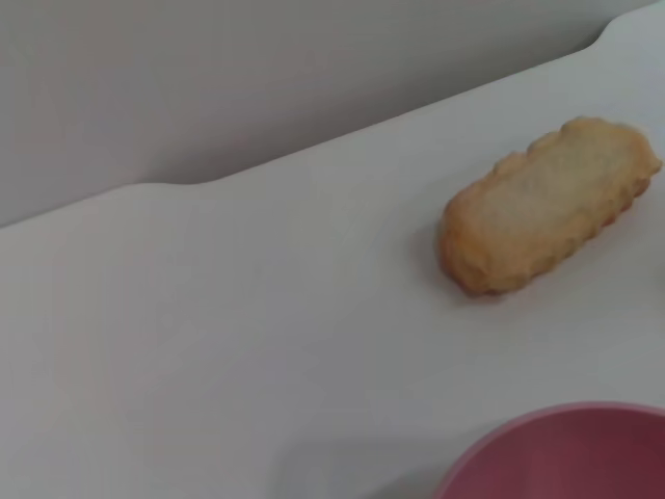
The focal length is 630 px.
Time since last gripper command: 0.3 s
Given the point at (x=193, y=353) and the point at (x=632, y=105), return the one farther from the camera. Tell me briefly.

Looks like the point at (x=632, y=105).

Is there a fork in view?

no

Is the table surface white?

yes

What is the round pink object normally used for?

holding food

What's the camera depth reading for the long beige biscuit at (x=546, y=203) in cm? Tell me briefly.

It's roughly 34.0 centimetres from the lens.

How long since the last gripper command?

0.3 s

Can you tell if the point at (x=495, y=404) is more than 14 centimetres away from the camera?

yes

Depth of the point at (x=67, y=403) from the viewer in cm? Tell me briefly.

Depth: 32.9 centimetres.

